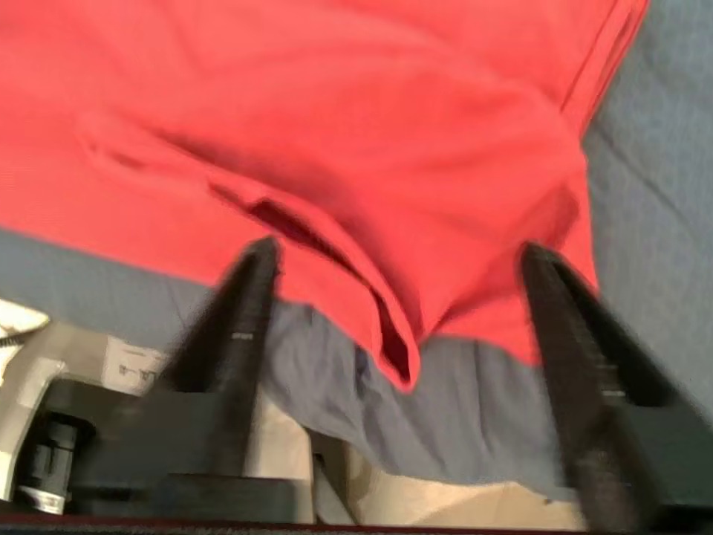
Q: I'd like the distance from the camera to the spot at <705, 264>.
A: The depth is 19.5cm.
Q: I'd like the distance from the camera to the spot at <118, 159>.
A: The depth is 21.8cm.
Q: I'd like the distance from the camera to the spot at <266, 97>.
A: The depth is 19.7cm.
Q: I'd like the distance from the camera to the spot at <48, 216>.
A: The depth is 24.1cm.
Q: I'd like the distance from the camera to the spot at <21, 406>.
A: The depth is 61.0cm.
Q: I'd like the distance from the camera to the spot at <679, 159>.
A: The depth is 19.8cm.
